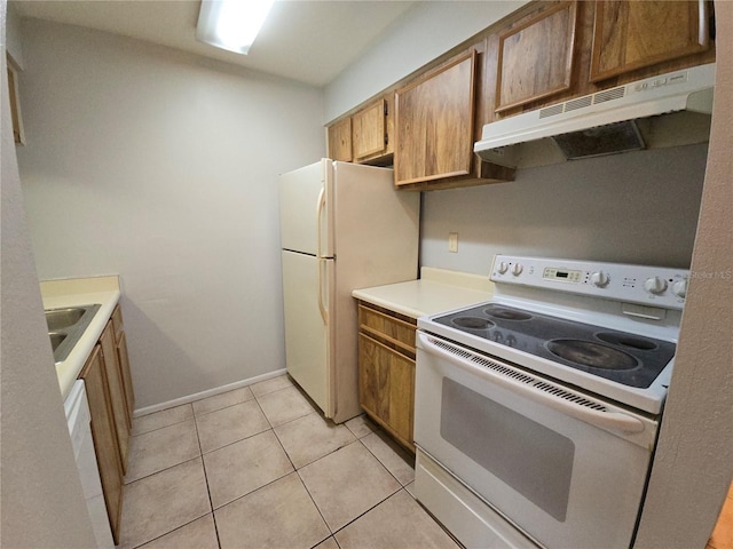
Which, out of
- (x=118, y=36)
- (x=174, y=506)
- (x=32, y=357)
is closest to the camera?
(x=32, y=357)

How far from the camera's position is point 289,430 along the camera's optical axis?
1.96 metres

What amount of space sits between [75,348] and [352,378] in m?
1.39

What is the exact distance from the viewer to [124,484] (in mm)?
1546

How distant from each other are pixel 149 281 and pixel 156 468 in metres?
1.14

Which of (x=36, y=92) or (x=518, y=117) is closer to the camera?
(x=518, y=117)

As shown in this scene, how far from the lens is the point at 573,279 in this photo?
1.31 metres

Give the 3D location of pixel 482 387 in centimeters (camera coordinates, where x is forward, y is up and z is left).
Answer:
(106, -40, -41)

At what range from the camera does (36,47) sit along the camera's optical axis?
165 centimetres

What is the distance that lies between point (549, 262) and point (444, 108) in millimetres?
911

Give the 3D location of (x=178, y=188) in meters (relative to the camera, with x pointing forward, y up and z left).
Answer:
(2.08, 0.60, 1.30)

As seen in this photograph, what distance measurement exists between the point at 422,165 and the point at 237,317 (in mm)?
1793

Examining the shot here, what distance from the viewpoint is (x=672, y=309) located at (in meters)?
1.05

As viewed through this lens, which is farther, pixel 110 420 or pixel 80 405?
pixel 110 420

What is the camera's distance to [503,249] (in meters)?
1.68

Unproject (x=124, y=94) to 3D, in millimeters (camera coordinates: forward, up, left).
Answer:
(1871, 1118, 1501)

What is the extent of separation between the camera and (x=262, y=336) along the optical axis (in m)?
2.53

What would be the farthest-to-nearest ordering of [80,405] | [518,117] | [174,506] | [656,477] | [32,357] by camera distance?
[174,506] > [518,117] > [80,405] > [656,477] > [32,357]

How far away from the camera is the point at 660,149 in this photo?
3.75ft

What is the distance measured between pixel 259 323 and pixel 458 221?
5.75ft

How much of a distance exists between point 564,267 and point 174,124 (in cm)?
248

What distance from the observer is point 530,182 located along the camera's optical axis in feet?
5.04

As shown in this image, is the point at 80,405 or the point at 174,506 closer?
the point at 80,405
